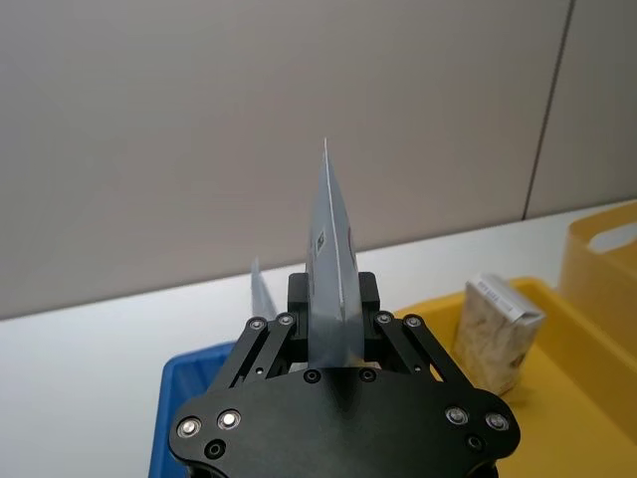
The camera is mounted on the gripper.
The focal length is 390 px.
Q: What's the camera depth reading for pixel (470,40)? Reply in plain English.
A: Measured from the camera, pixel (470,40) is 46.4 centimetres away.
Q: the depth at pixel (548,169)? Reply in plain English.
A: Pixel (548,169) sits 62.6 centimetres from the camera.
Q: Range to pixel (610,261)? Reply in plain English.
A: The z-distance from the camera to pixel (610,261) is 36.8 centimetres.
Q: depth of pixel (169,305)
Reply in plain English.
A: From the viewpoint of this photo, pixel (169,305) is 52.5 centimetres away.
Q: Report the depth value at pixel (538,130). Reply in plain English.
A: The camera's distance to pixel (538,130) comes out to 57.2 centimetres.
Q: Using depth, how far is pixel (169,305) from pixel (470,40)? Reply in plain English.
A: A string stretched from pixel (169,305) to pixel (470,40) would measure 50.6 centimetres.
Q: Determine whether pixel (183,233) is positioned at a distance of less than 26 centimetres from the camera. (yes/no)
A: No
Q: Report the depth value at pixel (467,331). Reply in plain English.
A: Pixel (467,331) appears at a camera distance of 40.0 centimetres.
